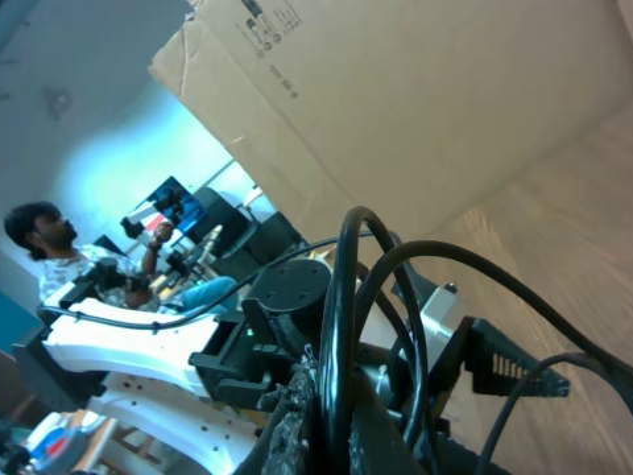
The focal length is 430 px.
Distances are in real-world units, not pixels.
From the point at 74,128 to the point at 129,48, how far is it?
3.001ft

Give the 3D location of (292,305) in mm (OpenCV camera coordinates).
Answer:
(-16, 47, 298)

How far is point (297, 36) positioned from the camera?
82.4 centimetres

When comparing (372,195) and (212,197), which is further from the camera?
(212,197)

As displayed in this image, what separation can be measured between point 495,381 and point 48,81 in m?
4.60

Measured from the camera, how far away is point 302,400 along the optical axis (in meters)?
0.08

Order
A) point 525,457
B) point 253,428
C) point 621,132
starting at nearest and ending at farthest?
1. point 525,457
2. point 253,428
3. point 621,132

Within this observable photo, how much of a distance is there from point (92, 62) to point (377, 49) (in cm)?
382.5

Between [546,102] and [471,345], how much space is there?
0.72 m

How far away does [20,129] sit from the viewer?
4048mm

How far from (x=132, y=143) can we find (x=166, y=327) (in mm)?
4065

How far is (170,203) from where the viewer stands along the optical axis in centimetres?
283.1

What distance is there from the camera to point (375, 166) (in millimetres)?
934

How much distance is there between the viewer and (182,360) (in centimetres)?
38.7

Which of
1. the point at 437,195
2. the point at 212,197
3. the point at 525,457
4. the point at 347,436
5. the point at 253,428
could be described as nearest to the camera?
the point at 347,436

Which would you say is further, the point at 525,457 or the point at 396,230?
the point at 396,230

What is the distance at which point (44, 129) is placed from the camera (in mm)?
4043

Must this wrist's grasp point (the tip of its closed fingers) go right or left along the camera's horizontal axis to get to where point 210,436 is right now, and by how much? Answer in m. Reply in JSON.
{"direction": "left", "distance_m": 0.129}

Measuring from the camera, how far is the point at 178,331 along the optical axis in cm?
41.7

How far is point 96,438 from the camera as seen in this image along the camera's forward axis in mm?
1571

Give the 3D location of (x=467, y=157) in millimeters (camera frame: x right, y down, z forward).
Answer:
(329, -174, 910)

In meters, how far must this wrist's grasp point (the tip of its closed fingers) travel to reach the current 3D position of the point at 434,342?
0.19

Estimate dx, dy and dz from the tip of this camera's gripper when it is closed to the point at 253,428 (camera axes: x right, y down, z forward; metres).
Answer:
(-0.082, 0.200, 0.438)

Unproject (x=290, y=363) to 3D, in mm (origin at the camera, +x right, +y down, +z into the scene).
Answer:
(-19, 97, 334)

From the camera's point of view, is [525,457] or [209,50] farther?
[209,50]

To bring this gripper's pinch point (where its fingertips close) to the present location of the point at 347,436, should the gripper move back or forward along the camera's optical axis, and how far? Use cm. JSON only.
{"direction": "back", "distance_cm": 2.3}

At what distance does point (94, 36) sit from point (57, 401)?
412.1cm
